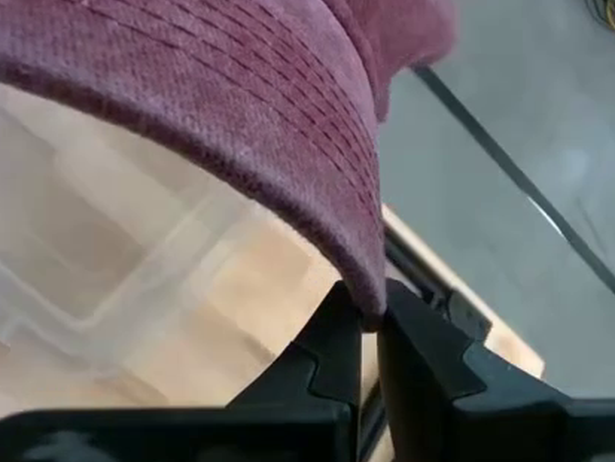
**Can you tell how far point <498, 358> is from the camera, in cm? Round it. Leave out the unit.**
7

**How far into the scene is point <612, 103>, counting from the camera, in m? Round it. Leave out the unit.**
2.18

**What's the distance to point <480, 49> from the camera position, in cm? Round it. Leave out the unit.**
178

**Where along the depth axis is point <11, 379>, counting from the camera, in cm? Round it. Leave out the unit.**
33

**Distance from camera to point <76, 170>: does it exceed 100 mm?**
Yes

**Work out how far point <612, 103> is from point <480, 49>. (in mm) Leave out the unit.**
873

